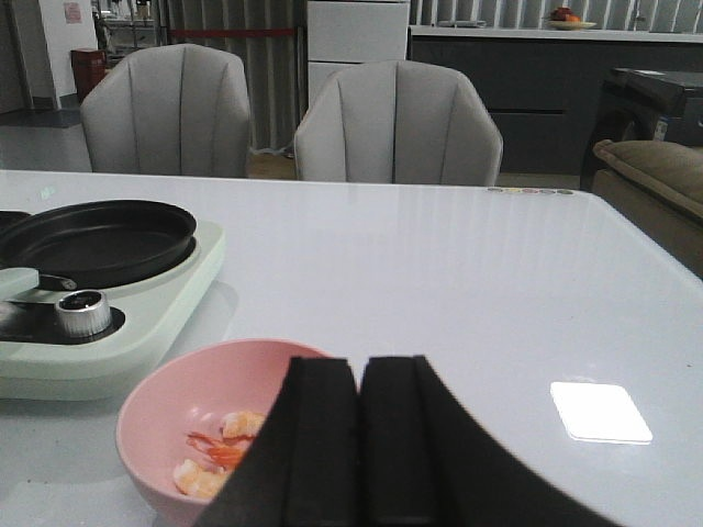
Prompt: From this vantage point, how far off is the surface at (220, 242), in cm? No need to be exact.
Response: 53 cm

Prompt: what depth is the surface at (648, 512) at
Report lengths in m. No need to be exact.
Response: 0.32 m

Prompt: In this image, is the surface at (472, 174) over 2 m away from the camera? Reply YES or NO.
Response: NO

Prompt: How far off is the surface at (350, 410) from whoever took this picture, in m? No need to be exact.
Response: 0.09 m

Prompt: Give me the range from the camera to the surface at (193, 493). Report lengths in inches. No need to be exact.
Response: 12 in

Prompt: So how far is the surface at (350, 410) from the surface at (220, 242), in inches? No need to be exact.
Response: 18 in

